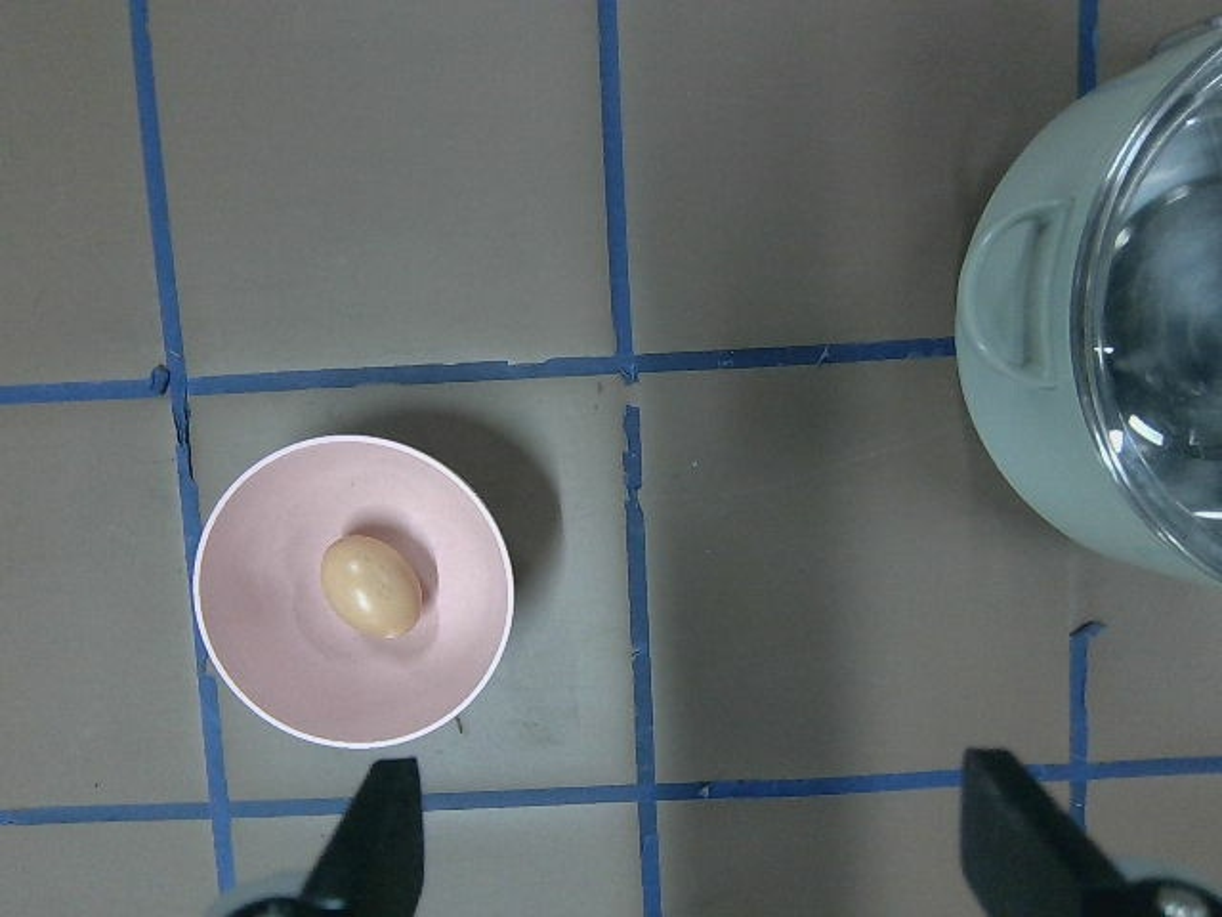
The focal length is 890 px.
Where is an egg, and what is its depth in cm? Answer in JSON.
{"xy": [371, 587], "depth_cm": 44.6}
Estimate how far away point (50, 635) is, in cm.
48.9
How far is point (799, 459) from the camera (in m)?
0.474
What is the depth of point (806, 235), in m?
0.460
